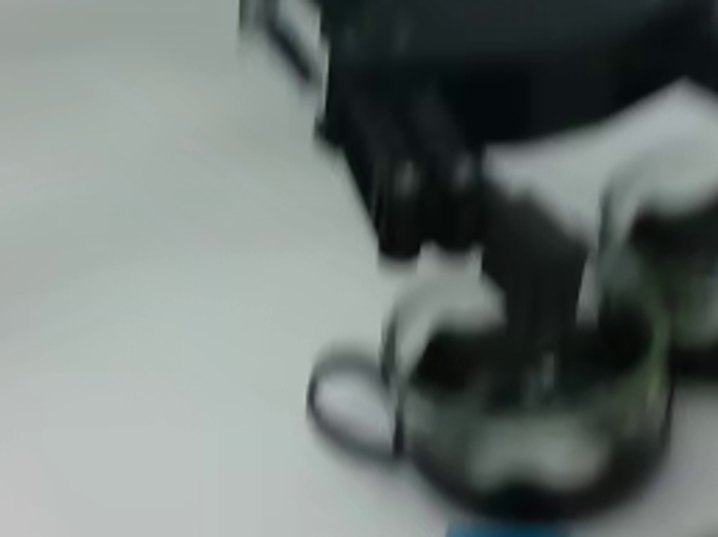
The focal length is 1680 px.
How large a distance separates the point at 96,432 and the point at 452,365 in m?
0.115

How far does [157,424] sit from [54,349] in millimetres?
57

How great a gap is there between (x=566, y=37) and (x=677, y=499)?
0.150 meters

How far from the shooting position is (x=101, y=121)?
25.71 inches

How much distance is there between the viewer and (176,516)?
0.467 m

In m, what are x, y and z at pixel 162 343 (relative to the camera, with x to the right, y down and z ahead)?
(-0.062, 0.024, 0.532)

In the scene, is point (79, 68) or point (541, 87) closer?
point (541, 87)

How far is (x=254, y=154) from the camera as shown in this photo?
61.7 cm

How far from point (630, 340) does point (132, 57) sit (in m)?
0.310

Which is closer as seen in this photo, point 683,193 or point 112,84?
point 683,193

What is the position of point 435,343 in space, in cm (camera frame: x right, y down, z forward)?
(2.1, 2.1, 46.3)

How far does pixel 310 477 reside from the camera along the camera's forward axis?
472 millimetres

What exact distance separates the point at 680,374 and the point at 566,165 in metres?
0.121

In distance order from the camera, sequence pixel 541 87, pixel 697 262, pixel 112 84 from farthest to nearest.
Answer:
pixel 112 84 > pixel 697 262 > pixel 541 87

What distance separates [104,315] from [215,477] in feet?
0.306

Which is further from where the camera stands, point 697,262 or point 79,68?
point 79,68

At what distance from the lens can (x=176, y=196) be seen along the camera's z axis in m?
0.601

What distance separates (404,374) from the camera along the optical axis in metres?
0.452

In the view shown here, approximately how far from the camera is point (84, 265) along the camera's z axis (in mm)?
574

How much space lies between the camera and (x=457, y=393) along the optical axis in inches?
17.37

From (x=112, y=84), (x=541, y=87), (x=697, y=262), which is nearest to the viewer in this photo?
(x=541, y=87)

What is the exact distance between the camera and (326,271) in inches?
21.64

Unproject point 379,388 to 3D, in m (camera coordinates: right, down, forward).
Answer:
(0.006, 0.035, 0.498)
